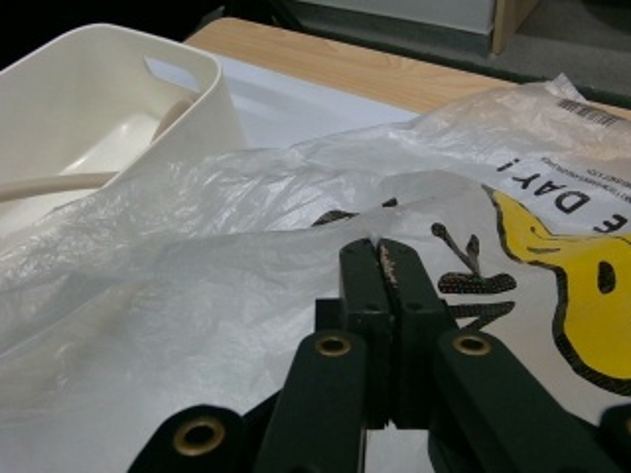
Prompt: How far does the bin located at x=64, y=109 lie from the point of view of this shot, in cm?
Response: 39.4 cm

Prompt: Estimate how far from the lens pixel x=594, y=89 is. (Unit: cm)
Response: 119.1 cm

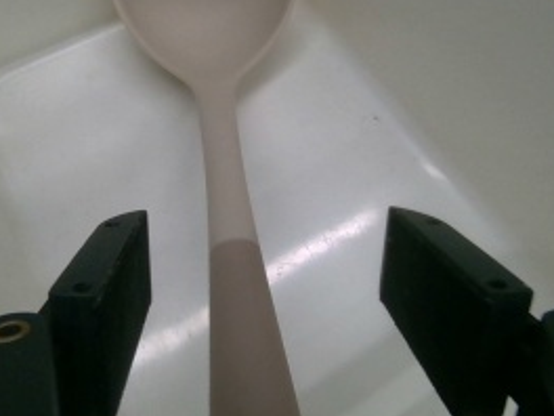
Prompt: How far does the pinkish-beige spoon located at x=231, y=175 lie from the point of view of this shot, in cm?
Response: 14.3 cm

Prompt: Estimate how far from the lens pixel x=164, y=181 is. (Unit: cm)
Response: 20.2 cm

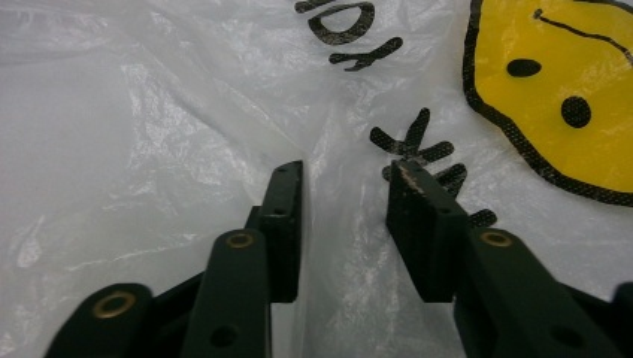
Prompt: How far does pixel x=508, y=300 lie from the point of view of this shot, in cm?
Response: 5.6 cm

Prompt: Estimate how far from the lens pixel x=462, y=220 is. (Unit: cm)
Response: 7.1 cm

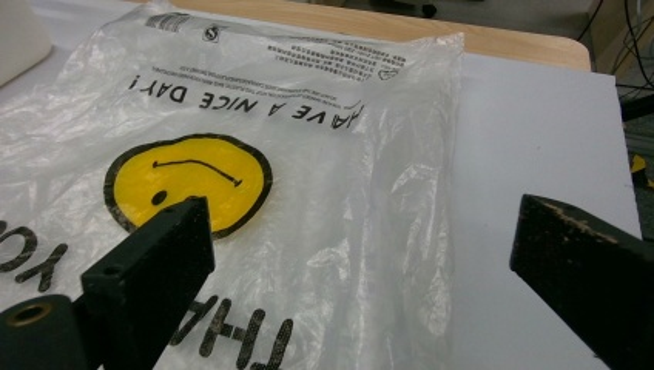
Prompt: How far does pixel x=424, y=147 lie from the point of view of this shot, in cm?
Response: 22.7 cm

Prompt: Estimate how far from the lens pixel x=534, y=131 is. (Unit: cm)
Response: 24.0 cm

